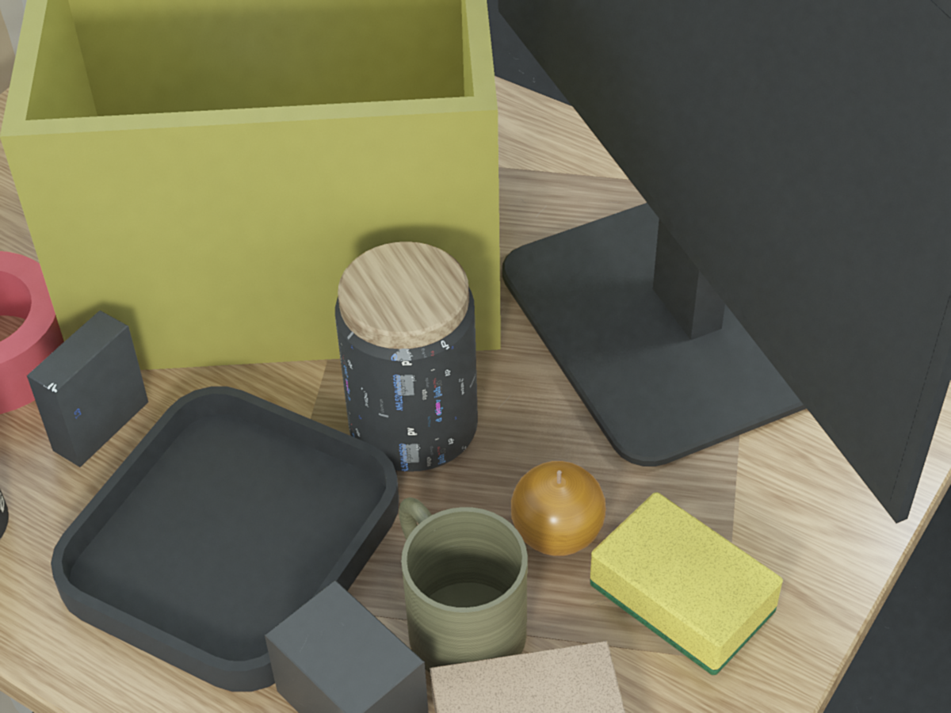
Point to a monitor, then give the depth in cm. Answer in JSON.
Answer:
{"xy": [759, 211], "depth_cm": 96.2}

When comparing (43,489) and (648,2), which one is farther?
(43,489)

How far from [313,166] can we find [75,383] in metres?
0.209

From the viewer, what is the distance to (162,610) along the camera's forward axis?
1.019 metres

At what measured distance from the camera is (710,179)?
1009 mm

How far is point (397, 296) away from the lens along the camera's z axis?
3.298 feet

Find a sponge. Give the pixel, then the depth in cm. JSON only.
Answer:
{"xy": [685, 582], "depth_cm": 98.6}

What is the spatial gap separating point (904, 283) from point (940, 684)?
48.16 inches

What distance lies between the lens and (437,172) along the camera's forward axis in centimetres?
102.9

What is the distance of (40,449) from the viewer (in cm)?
110.9

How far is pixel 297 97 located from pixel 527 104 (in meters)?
0.210

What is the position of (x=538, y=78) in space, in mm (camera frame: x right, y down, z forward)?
(103, -454, 2682)

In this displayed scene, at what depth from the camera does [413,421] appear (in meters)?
1.042

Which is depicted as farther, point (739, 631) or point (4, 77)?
point (4, 77)

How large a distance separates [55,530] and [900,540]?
1.787ft

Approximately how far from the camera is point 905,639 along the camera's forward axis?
1.979m

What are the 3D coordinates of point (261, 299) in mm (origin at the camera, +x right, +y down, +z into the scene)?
(-144, -38, 1106)

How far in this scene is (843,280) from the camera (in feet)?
2.942
